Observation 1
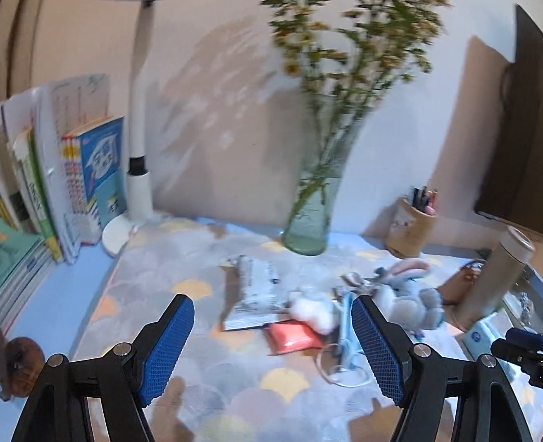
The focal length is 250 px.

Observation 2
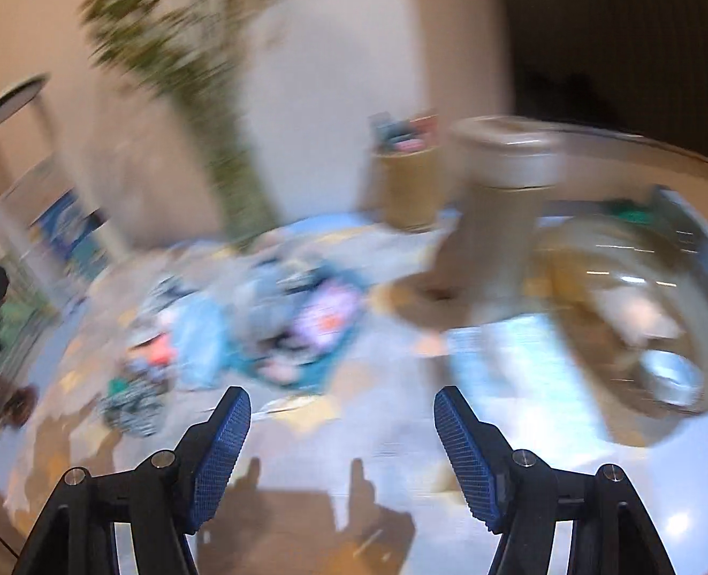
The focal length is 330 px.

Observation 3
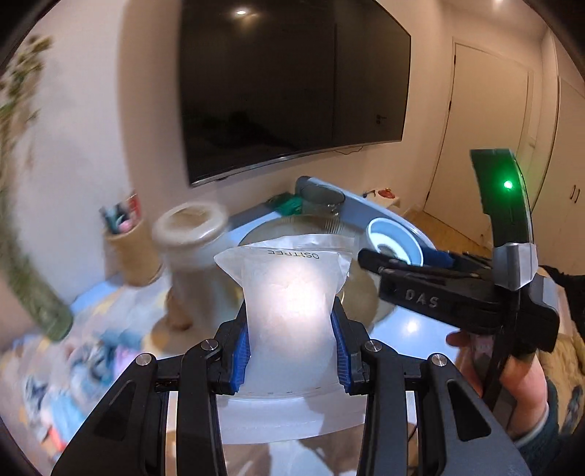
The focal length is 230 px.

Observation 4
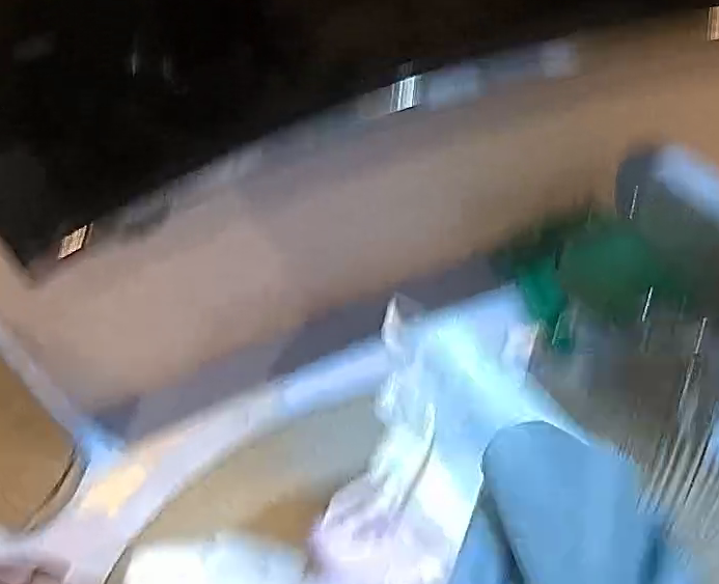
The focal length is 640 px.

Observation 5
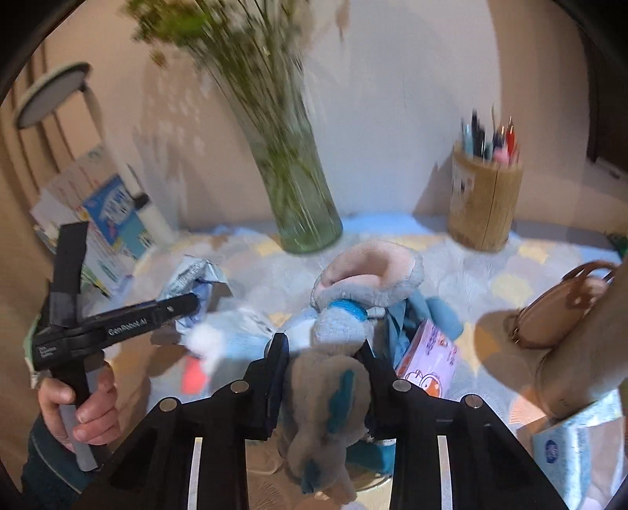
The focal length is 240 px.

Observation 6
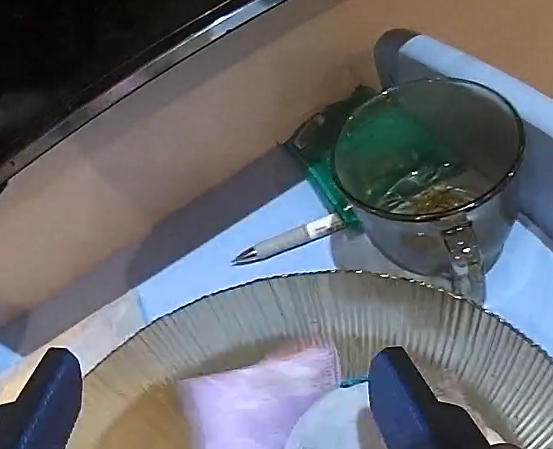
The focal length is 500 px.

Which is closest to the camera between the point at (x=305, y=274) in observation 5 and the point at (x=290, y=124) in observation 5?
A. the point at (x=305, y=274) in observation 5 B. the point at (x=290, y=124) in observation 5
B.
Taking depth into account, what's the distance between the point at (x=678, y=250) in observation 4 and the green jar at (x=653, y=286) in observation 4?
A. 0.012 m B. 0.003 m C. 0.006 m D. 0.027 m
D.
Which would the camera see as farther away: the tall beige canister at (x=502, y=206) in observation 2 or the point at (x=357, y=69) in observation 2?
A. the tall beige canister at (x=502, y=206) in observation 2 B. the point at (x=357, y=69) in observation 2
B.
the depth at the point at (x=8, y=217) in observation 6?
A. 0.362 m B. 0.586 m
A.
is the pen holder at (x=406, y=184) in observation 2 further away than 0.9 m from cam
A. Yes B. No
B.
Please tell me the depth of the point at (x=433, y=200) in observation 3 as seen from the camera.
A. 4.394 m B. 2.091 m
B.
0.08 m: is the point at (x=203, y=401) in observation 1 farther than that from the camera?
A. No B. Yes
B.
